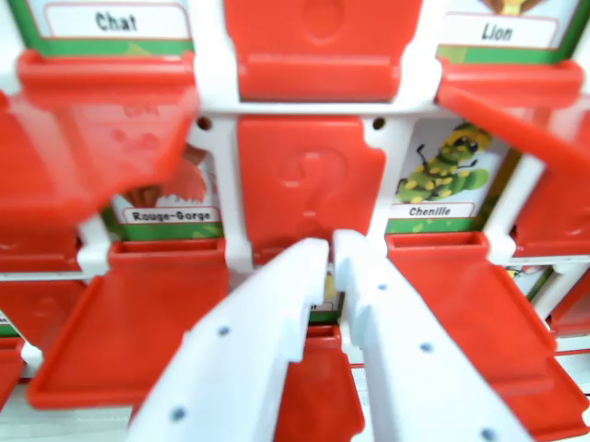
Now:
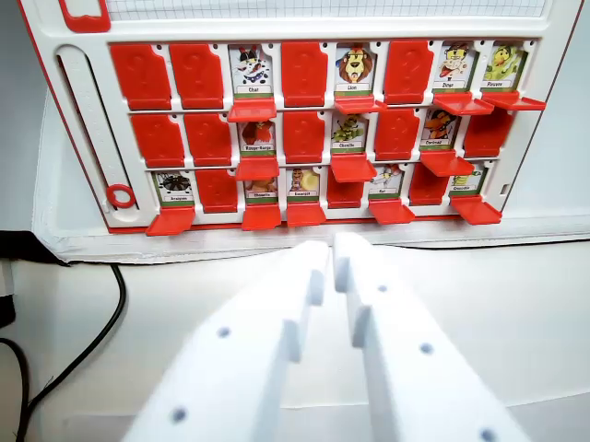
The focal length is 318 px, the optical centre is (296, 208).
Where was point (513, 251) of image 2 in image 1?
out of view
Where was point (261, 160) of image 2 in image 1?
[174, 259]
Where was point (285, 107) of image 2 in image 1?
[242, 101]
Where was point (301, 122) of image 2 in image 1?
[305, 155]
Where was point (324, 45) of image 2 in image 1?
out of view
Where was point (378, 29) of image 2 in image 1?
out of view
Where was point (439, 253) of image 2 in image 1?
hidden
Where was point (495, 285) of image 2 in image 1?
out of view
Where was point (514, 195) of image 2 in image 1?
out of view
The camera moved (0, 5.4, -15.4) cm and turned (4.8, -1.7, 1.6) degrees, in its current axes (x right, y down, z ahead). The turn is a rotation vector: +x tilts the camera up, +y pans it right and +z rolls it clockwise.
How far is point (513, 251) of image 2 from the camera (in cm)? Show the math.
Match in image 1: out of view, so can't triangulate
Depth: about 28.6 cm
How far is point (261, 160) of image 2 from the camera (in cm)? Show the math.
Match in image 1: (174, 259)
Lens distortion: small
Corrected for the turn = (174, 259) rotated by (-4.8, 1.7, -1.6) degrees = (185, 289)
Disparity in y = 289 - 160 = 129 px
Pixels from centre = 289 - 208 = 81 px
Depth = (focal length * move down - pixels from centre * move ahead) / disparity = (318 * 5.4 - 81 * (-15.4)) / 129 = (1717.2 - (-1247.4)) / 129 = 2964.6 / 129 = 23.0 cm
